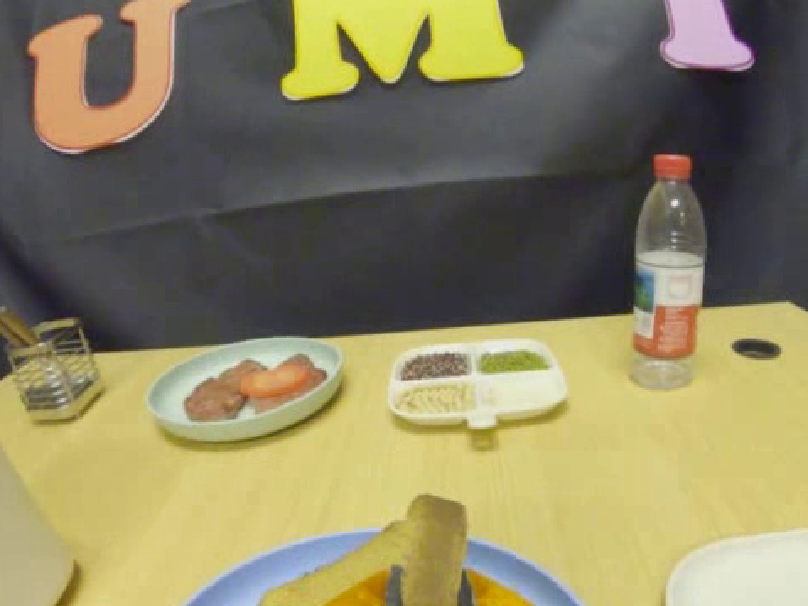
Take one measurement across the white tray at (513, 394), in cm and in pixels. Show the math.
True size ≈ 16.3 cm
Opposite edges: (390, 384), (565, 384)
Size in the image = 565 − 390 = 175 px
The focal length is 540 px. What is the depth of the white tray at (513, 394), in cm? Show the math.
Distance from the camera = focal length × true size / size in the image = 540 × 16.3 / 175 = 50.3 cm
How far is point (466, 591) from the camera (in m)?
0.126
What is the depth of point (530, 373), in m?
0.509
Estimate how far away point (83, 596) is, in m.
0.245
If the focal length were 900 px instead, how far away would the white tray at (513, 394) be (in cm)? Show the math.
Distance from the camera = focal length × true size / size in the image = 900 × 16.3 / 175 = 83.8 cm
